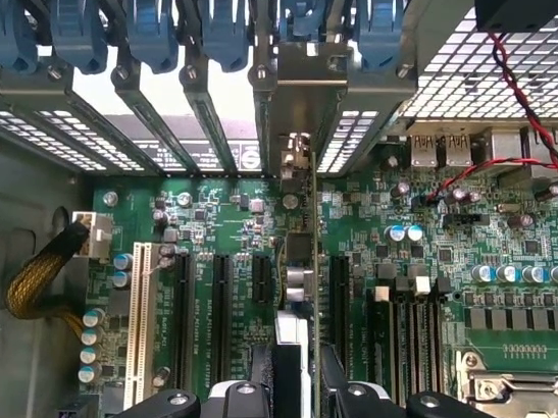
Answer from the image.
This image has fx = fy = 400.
**How far apart, point to point, are the blue clips seen at (225,21) and the spot at pixel (31,267)?**
11.8 centimetres

**what depth is the spot at pixel (95,60) at**
11.0 centimetres

**Next: depth of the processor socket seen at (524,393) minus depth of the blue clips seen at (225,21).**
10.4 centimetres

**The green motherboard seen at (232,211) vs the spot at pixel (69,95), which is nearer the lens?**
the spot at pixel (69,95)

**distance from camera to the spot at pixel (147,191)?**
22.2 centimetres

**ok so the spot at pixel (31,267) and the spot at pixel (382,164), which one is further away from the camera in this shot**
the spot at pixel (382,164)

